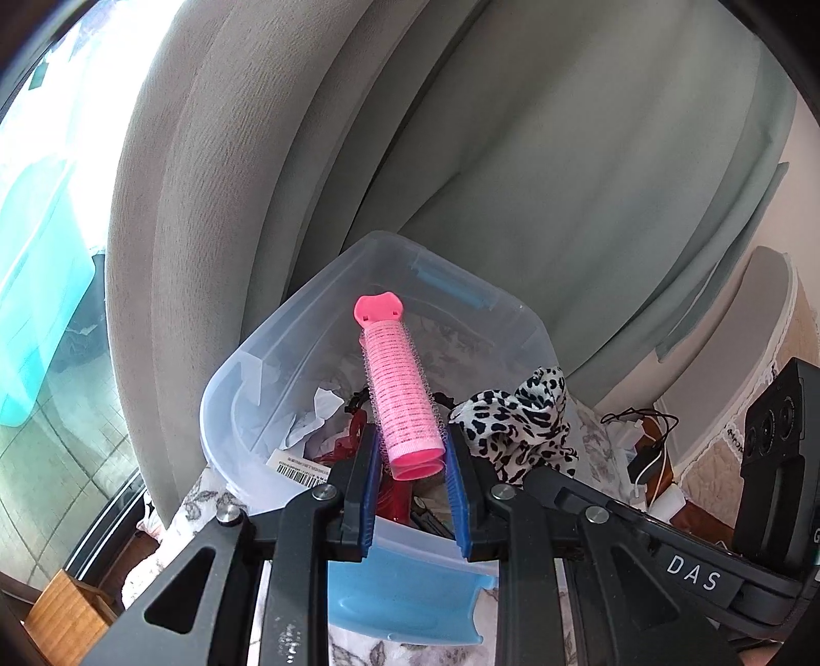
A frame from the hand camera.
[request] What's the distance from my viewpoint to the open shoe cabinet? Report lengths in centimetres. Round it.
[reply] open shoe cabinet not visible
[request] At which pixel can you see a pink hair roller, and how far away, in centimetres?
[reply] (400, 390), 13 cm
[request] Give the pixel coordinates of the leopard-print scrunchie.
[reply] (518, 425)
